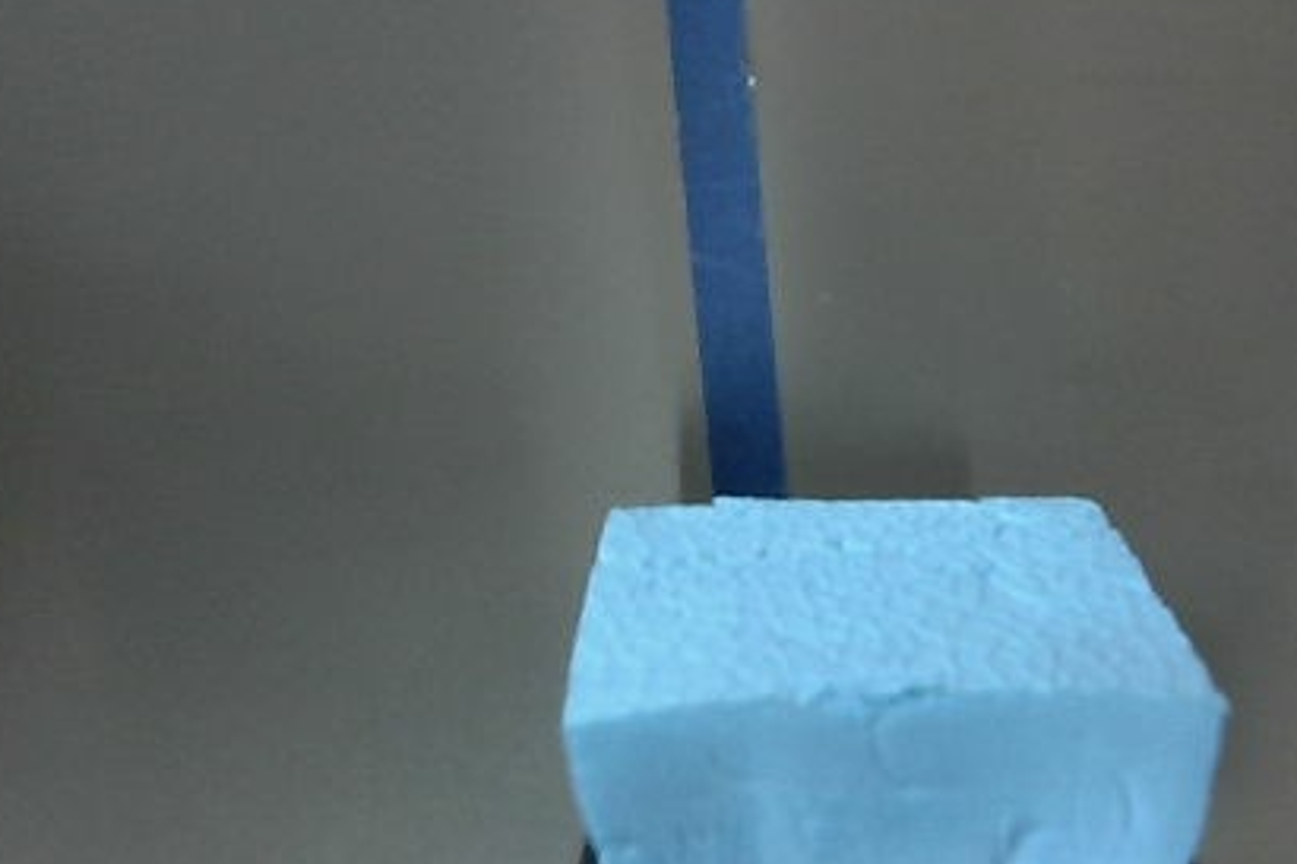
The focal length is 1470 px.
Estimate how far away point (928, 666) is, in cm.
12.9
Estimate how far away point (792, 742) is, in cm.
12.4
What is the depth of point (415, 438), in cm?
19.8
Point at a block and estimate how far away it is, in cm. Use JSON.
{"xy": [893, 745], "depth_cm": 12.5}
